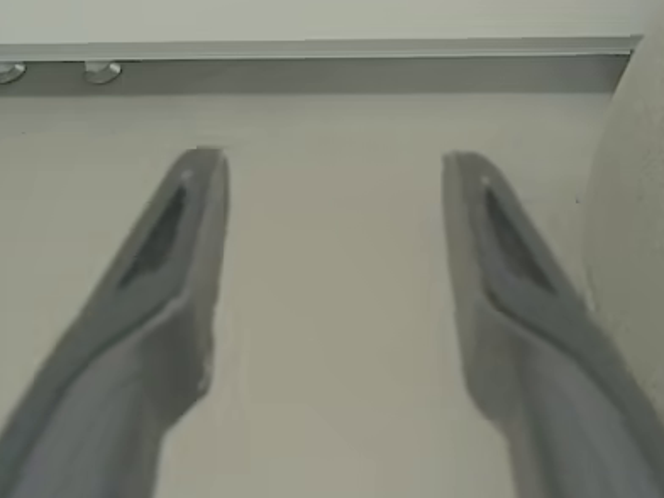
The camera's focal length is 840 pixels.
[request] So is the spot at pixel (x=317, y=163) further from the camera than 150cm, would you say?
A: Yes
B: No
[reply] B: No
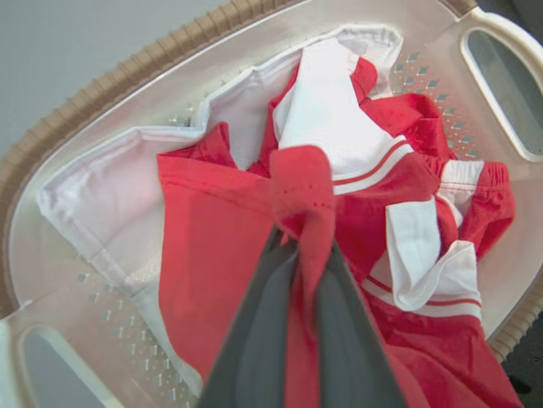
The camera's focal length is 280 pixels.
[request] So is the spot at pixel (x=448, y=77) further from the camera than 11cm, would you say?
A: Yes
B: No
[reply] A: Yes
